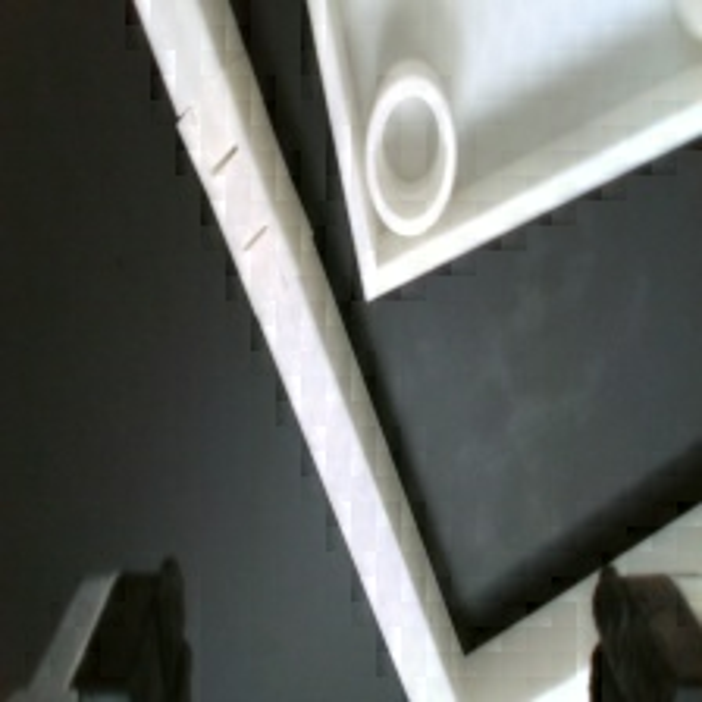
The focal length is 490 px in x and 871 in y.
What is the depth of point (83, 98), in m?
0.214
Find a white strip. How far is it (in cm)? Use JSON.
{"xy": [299, 346], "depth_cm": 20.0}
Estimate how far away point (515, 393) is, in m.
0.225
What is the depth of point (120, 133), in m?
0.216
